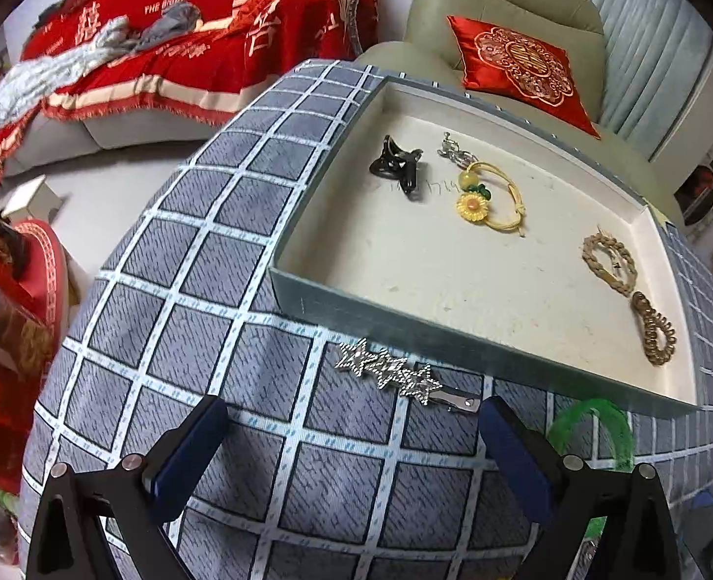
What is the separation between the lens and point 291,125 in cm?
19.8

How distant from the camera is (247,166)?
6.72 inches

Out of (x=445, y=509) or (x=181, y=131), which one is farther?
(x=181, y=131)

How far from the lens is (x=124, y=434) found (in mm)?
93

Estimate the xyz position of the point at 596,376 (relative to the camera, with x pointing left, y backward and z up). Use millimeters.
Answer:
(-101, -94, -34)

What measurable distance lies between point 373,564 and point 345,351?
9.1 centimetres

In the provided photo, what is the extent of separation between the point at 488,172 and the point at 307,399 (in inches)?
7.75

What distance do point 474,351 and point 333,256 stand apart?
0.078 m

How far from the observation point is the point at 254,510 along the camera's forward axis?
0.289 ft

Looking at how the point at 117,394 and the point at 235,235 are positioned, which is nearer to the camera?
the point at 117,394

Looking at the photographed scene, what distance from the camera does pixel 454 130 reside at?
0.744 ft

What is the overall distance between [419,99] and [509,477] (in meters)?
0.260

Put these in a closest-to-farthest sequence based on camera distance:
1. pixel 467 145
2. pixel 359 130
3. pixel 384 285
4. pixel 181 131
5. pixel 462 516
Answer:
1. pixel 462 516
2. pixel 384 285
3. pixel 359 130
4. pixel 467 145
5. pixel 181 131

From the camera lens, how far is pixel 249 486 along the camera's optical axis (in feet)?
0.305

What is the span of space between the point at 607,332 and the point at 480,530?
0.468 ft

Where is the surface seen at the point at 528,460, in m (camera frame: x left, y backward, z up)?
(-0.049, -0.066, -0.048)

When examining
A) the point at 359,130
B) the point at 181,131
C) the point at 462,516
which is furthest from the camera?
the point at 181,131

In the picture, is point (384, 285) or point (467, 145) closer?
point (384, 285)

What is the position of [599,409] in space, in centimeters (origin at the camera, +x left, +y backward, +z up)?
(-12.8, -11.1, -5.9)

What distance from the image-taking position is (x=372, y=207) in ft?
0.535

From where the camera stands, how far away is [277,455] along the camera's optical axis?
101mm

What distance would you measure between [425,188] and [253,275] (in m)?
0.114

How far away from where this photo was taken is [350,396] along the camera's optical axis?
0.379ft
